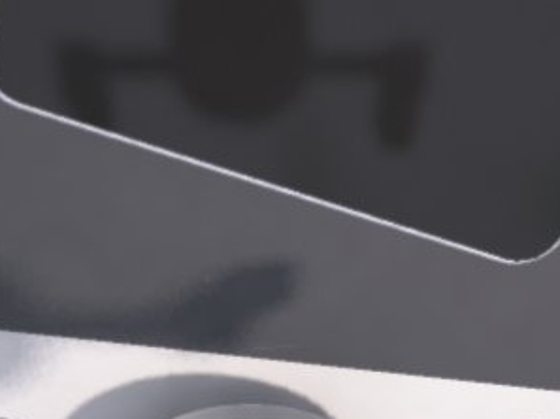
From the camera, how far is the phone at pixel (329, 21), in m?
It's about 0.140 m away.
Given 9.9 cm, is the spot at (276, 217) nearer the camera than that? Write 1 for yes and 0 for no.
0
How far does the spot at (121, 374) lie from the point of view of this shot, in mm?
214 mm.
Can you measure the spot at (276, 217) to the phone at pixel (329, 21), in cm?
Approximately 5.7 cm.
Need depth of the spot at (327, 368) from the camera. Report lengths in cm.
Maybe 21.9 cm.
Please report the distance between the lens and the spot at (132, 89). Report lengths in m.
About 0.145 m.
